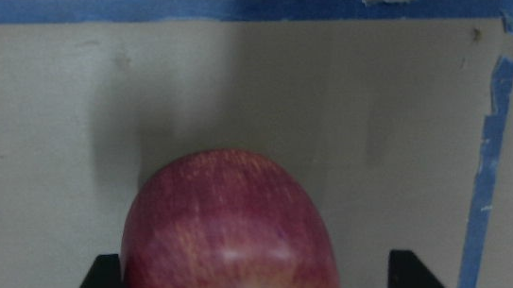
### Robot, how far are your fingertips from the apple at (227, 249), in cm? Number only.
4.1

